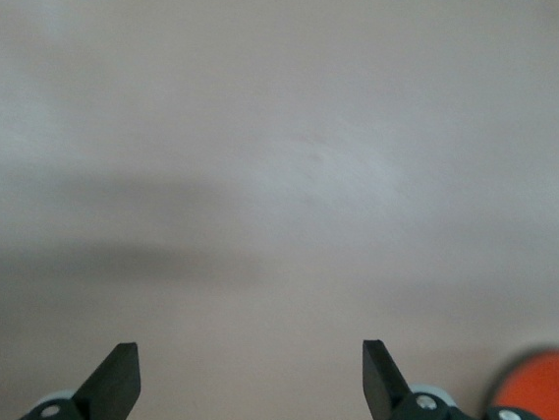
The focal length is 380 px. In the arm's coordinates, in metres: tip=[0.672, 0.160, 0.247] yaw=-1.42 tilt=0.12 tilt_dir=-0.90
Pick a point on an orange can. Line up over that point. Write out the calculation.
Orange can: at (539, 398)
Spot straight below the gripper: (241, 250)
Error right in the picture ≈ 0.312 m
Error up in the picture ≈ -0.162 m
Picture right, in the arm's axes = (cos(yaw), sin(yaw)) = (cos(-1.42), sin(-1.42)) = (0.150, -0.989)
Picture up, in the arm's axes = (-sin(yaw), cos(yaw)) = (0.989, 0.150)
Move = error right * picture right + error up * picture up = 0.312 * (0.150, -0.989) + (-0.162) * (0.989, 0.150) = (-0.113, -0.333) m
New position = tip + move = (0.672, 0.160) + (-0.113, -0.333) = (0.559, -0.173) m
Length of the move = sqrt((-0.113)^2 + (-0.333)^2) = 0.352 m
Lined up before moving (within 0.02 m)? 0.352 >= 0.02, so no
